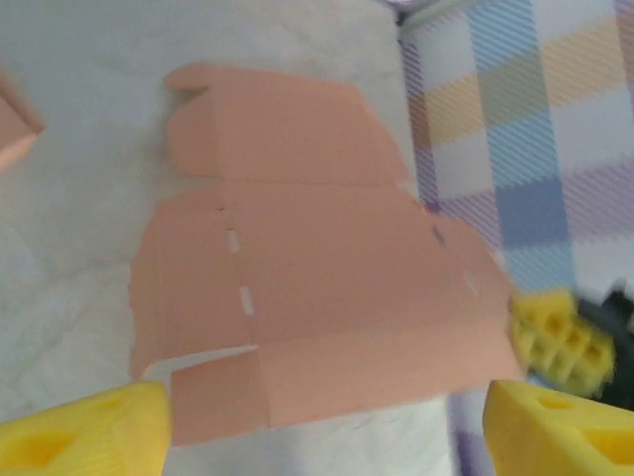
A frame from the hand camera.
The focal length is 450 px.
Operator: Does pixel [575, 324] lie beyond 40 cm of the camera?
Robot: no
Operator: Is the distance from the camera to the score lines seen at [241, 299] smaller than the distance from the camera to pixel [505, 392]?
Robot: no
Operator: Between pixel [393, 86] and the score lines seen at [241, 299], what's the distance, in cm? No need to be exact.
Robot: around 48 cm
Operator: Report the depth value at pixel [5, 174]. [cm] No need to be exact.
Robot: around 28 cm
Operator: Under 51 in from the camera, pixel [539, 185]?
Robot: yes
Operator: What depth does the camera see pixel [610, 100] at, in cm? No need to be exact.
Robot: around 53 cm
